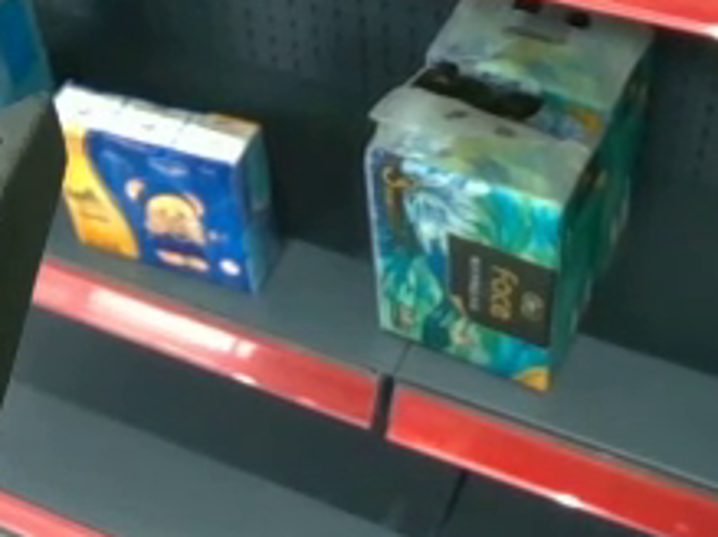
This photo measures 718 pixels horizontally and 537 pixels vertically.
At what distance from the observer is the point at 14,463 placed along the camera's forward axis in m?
1.043

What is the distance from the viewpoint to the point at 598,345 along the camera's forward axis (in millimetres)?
750

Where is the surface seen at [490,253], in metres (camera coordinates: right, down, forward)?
(0.077, -0.008, 0.648)

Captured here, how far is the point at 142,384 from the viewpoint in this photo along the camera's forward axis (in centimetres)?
109.4

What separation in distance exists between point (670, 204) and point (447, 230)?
257 mm

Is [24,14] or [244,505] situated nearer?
[24,14]

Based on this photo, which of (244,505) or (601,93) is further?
(244,505)

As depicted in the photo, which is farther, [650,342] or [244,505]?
[244,505]

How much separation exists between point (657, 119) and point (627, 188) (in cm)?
8.6

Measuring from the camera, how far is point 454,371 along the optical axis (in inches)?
28.91

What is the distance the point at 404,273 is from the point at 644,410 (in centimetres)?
18.5

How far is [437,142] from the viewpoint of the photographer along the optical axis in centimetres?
62.3

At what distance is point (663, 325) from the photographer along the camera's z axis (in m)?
0.760

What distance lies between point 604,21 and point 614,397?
253 millimetres

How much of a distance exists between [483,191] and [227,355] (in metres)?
0.250

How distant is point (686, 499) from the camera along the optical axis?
2.223ft

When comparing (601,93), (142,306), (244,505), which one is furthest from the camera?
(244,505)

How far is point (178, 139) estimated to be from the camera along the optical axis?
701mm

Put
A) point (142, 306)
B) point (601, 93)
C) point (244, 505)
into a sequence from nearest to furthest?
point (601, 93) < point (142, 306) < point (244, 505)

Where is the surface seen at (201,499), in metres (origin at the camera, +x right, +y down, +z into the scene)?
(-0.150, 0.215, 1.017)

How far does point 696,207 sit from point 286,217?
12.56 inches

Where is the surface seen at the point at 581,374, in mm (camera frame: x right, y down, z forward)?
(149, 73, 734)

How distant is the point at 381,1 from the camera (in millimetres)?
834
